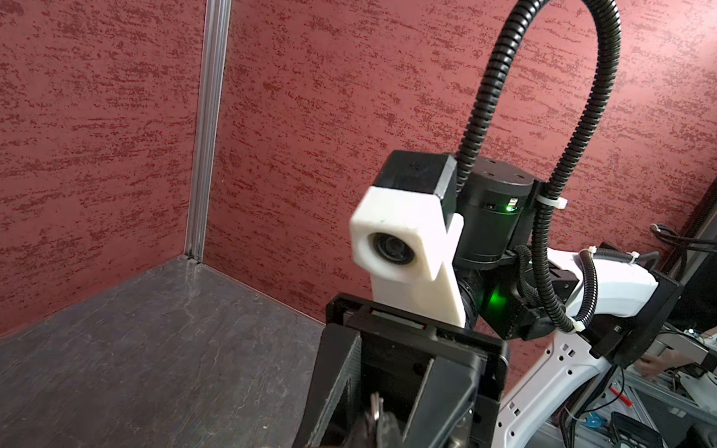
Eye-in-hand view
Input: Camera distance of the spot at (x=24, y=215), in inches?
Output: 21.8
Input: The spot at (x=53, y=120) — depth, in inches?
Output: 21.5
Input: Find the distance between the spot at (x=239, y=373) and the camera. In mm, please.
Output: 628
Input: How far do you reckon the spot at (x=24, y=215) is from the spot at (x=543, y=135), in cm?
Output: 88.4
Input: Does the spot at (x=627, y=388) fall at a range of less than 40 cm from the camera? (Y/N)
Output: N.
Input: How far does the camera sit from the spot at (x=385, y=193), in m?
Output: 0.132
